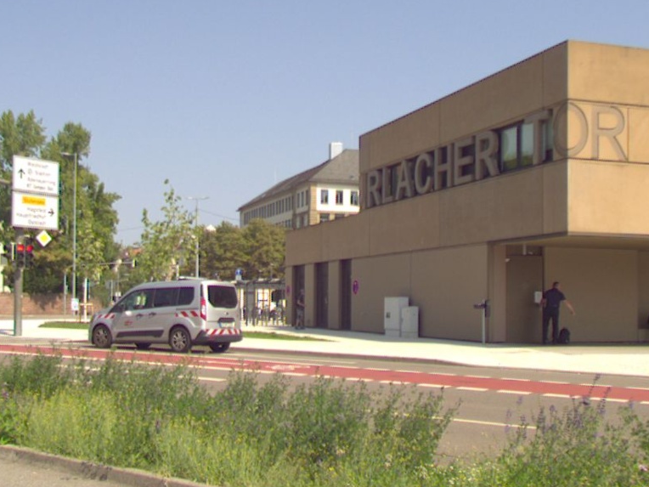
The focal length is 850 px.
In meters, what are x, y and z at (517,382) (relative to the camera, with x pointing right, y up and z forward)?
(3.47, -2.45, 15.61)

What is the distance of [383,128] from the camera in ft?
103

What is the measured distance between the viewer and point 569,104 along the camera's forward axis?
21.6 m

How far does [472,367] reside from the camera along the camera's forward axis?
1921 centimetres

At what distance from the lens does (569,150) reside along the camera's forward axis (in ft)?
70.7

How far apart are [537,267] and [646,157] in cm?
447

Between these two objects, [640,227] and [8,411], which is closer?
[8,411]

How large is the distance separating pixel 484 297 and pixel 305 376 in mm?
10082

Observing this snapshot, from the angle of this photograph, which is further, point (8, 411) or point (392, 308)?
point (392, 308)

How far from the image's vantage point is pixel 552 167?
2210 centimetres

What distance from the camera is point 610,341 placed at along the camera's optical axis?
25898mm

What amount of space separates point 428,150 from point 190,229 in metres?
10.1

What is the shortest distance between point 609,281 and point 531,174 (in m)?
5.22

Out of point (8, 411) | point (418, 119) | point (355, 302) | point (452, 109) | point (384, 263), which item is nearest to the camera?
point (8, 411)

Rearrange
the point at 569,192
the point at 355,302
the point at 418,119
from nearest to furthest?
the point at 569,192 → the point at 418,119 → the point at 355,302

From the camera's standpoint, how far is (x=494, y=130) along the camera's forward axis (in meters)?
24.8

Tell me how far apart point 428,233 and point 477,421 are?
17855mm

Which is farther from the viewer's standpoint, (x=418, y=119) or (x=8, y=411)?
(x=418, y=119)

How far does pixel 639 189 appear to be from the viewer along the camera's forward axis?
871 inches

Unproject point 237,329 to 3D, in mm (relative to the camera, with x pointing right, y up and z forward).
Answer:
(-2222, -2122, 21440)

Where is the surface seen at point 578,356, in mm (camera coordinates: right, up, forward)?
(6319, -2760, 21800)

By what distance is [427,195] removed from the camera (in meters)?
28.4

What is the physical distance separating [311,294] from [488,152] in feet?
49.8
